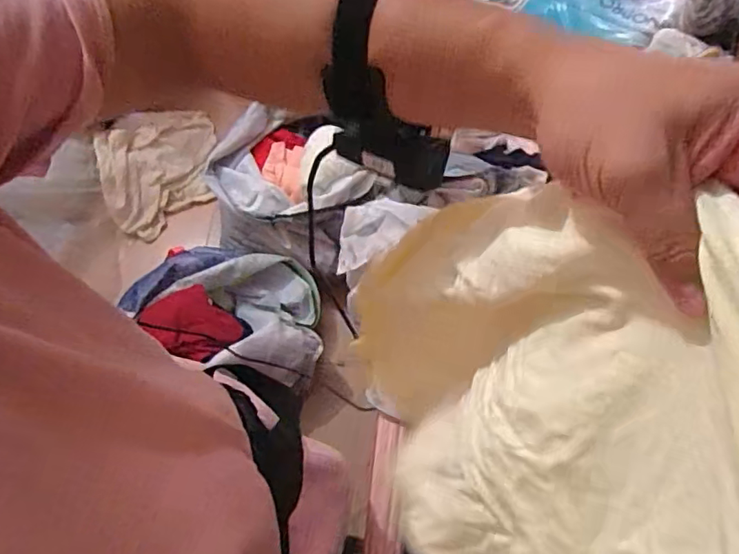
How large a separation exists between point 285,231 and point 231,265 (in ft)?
0.526

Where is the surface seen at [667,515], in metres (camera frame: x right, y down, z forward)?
(0.122, 0.097, 0.224)

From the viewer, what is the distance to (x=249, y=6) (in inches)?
11.74

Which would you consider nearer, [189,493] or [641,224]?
[641,224]

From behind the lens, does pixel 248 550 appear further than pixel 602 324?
Yes

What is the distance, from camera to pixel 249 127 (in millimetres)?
1465

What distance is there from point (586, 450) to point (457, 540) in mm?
129

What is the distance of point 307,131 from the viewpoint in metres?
1.506

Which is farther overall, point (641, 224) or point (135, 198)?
point (135, 198)

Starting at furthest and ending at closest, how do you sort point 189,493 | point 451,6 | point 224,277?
point 224,277 > point 189,493 > point 451,6

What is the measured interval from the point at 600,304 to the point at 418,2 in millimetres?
161

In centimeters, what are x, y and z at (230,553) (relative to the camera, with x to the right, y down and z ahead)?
(-9.5, 18.9, 37.5)

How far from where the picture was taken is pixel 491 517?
12.41 inches

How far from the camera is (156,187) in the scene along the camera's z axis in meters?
1.584

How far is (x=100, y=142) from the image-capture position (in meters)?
1.499

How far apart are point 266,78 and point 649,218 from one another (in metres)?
0.221

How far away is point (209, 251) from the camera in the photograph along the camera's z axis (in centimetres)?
129.8

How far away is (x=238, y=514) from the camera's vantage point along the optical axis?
398 mm

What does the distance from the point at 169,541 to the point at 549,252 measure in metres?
0.282

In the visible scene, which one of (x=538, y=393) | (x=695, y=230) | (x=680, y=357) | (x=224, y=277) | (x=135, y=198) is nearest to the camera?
(x=695, y=230)

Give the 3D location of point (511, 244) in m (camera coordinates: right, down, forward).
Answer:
(0.071, -0.017, 0.277)

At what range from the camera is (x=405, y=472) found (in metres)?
0.391

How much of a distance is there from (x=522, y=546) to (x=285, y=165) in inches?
48.46
